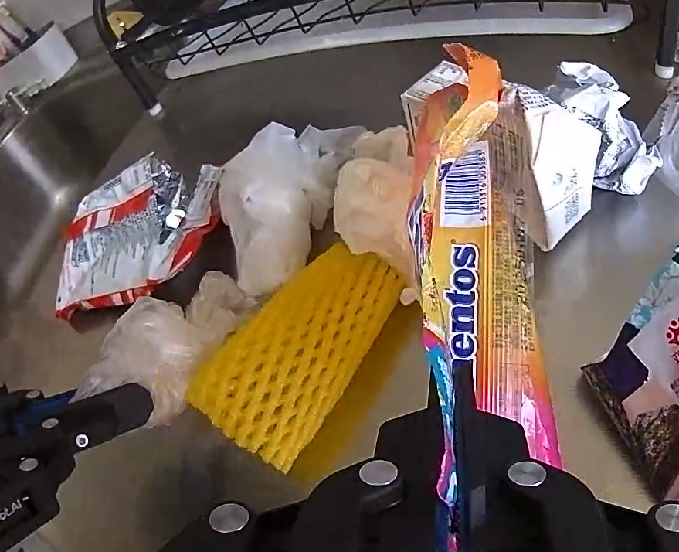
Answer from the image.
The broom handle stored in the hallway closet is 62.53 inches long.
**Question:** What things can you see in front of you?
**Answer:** Wrappers, crumpled plastic bags, foam netting, a box, a black wire rack

**Question:** Work out which of pixel 411,468 and pixel 272,430 is closer to the camera.
**Answer:** Pixel 411,468

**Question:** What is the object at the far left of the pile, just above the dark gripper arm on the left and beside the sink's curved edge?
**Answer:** A crumpled red and silver-white wrapper

**Question:** If you measured straight from pixel 508,236 to the long orange candy wrapper at 492,282 with a ruler, what would you get?
**Answer:** Roughly 1.6 cm

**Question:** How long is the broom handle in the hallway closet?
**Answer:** The broom handle is 62.53 inches long.

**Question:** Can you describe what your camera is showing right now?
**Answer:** My gripper is holding a colorful Mentos wrapper over a metal surface scattered with crumpled plastic bags, wrappers, a yellow foam net and a white box.

**Question:** Of the two, the small carton at 554,174 and the long orange candy wrapper at 492,282, which is closest to the camera?
**Answer:** The long orange candy wrapper

